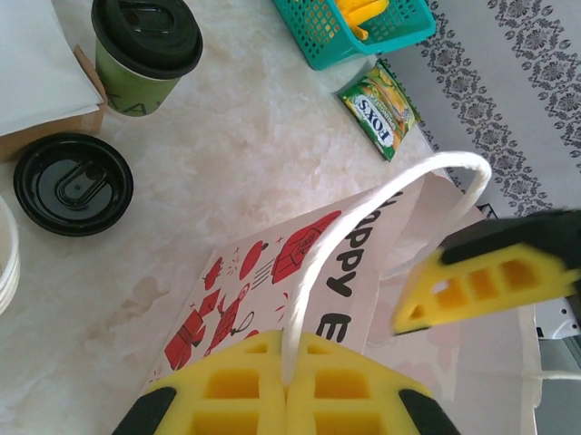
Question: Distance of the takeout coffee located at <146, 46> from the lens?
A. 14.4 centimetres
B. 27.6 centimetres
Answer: B. 27.6 centimetres

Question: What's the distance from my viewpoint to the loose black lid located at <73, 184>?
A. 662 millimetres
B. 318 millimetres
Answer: B. 318 millimetres

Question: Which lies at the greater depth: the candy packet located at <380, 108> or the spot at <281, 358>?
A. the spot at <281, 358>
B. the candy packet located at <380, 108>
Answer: B. the candy packet located at <380, 108>

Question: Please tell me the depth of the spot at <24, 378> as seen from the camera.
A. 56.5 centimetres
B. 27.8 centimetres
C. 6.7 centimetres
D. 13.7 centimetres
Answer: B. 27.8 centimetres

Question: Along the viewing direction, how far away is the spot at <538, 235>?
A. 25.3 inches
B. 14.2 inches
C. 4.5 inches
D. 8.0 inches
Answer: C. 4.5 inches

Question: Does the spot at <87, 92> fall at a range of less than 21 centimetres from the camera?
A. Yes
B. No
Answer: B. No

